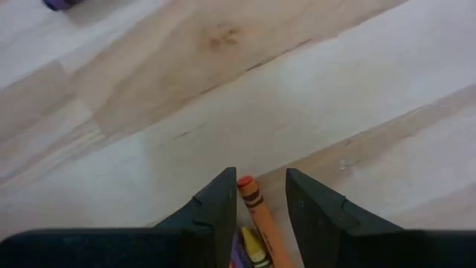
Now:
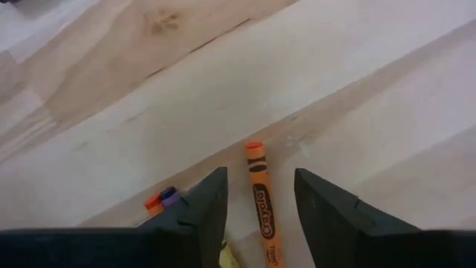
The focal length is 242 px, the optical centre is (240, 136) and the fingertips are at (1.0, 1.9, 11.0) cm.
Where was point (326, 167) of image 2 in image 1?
[376, 193]
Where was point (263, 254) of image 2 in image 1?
out of view
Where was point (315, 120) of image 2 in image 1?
[371, 145]
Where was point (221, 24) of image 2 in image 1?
[282, 43]
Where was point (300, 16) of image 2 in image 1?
[367, 38]
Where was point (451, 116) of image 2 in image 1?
out of view
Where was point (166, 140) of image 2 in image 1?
[215, 158]
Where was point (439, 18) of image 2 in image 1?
out of view
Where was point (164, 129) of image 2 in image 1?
[214, 147]
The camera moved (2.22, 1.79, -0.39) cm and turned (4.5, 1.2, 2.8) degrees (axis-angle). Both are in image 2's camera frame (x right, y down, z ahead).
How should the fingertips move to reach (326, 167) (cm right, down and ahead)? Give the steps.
Same point in image 1: (376, 193)
Lens distortion: small
Corrected for the turn = (376, 193) rotated by (-4.5, -1.2, -2.8) degrees = (375, 206)
Shift in x = 375 - 326 = 49 px
Pixels from centre = 375 - 240 = 135 px
Depth = (focal length * move right - pixels from centre * move ahead) / shift = (242 * 2.22 - 135 * (-0.39)) / 49 = (537.24 - (-52.65)) / 49 = 589.89 / 49 = 12.0 cm
Right of the camera = (x - centre x) * depth / focal length = (326 - 240) * 12.0 / 242 = 4.3 cm
Down from the camera = (y - centre y) * depth / focal length = (167 - 136) * 12.0 / 242 = 1.5 cm
Offset = (right, down, depth) - fingertips = (4.3, 1.5, 12.0) - (1.0, 1.9, 11.0) = (3.3, -0.4, 1.0) cm
Between the fingers? maybe
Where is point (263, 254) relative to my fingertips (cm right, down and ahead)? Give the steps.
Same point in image 1: out of view, so can't triangulate
Estimated depth: about 12.8 cm
Right of the camera = (x - centre x) * depth / focal length = (263 - 240) * 12.8 / 242 = 1.2 cm
Down from the camera = (y - centre y) * depth / focal length = (254 - 136) * 12.8 / 242 = 6.2 cm
Offset = (right, down, depth) - fingertips = (1.2, 6.2, 12.8) - (1.0, 1.9, 11.0) = (0.2, 4.3, 1.8) cm
Between the fingers? no
